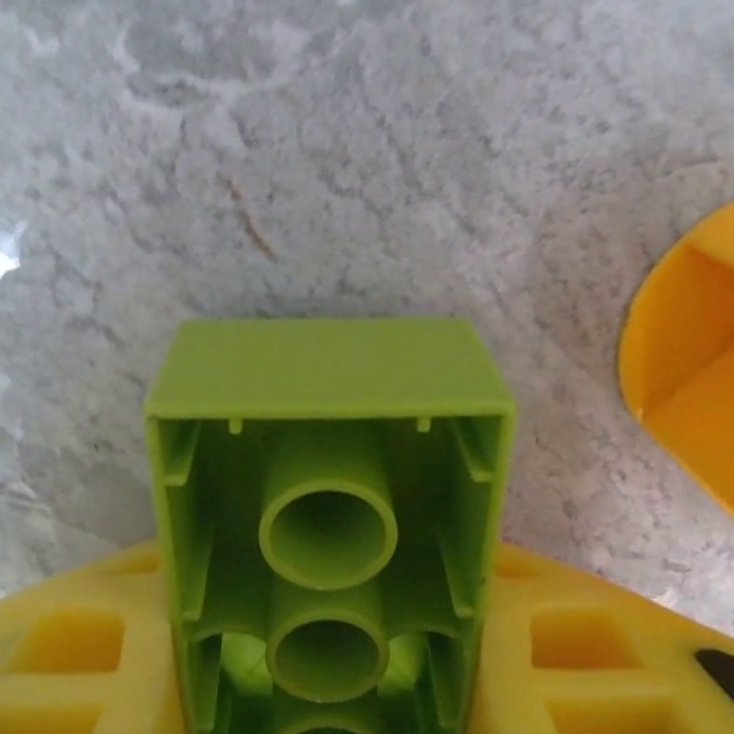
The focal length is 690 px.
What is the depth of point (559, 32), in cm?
7.2
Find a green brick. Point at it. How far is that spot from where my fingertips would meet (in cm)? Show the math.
Where the fingertips would meet: at (323, 578), depth ≈ 9.3 cm
Green brick: at (331, 453), depth ≈ 6.6 cm
Ahead = object depth - fingertip depth = 6.6 - 9.3 = -2.7 cm
Right of the fingertips ≈ 0.0 cm
Down from the fingertips ≈ -2.2 cm
Distance = √(ahead² + right² + down²) = √((-2.7)² + 0.0² + (-2.2)²) = 3.5 cm
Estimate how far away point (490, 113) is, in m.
0.074
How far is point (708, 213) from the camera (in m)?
0.081
